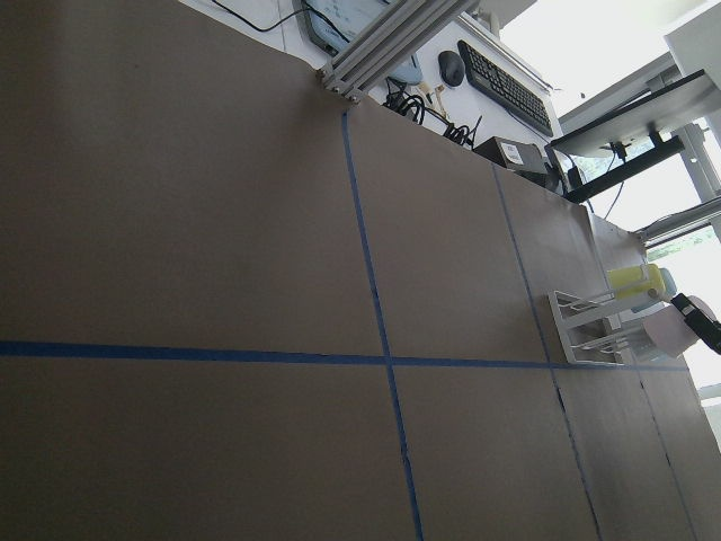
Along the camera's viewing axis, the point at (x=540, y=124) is 1586 millimetres out.
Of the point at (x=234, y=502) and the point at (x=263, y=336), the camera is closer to the point at (x=234, y=502).
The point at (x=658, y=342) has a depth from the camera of 807 millimetres.
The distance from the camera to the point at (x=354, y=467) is 506 millimetres.
